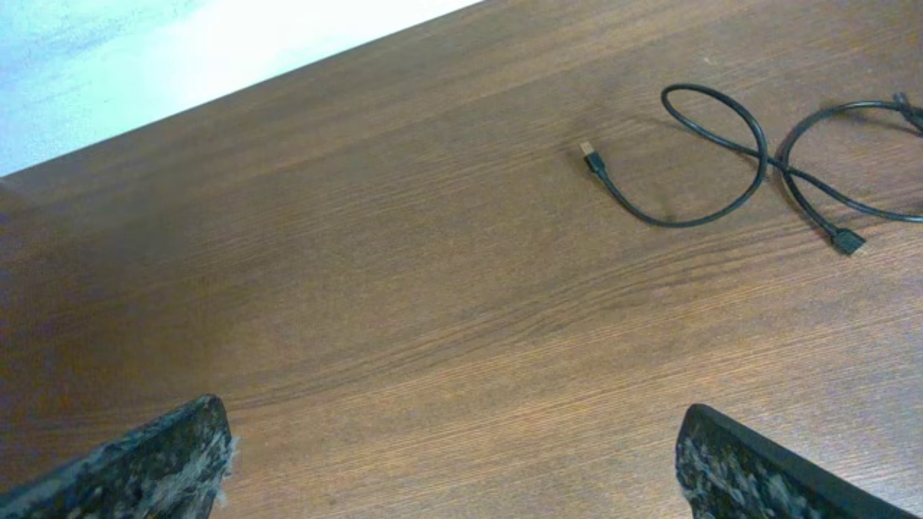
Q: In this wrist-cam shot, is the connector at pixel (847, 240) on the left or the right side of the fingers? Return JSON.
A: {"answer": "right"}
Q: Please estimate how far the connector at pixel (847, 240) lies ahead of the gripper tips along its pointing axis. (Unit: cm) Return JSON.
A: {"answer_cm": 29.0}
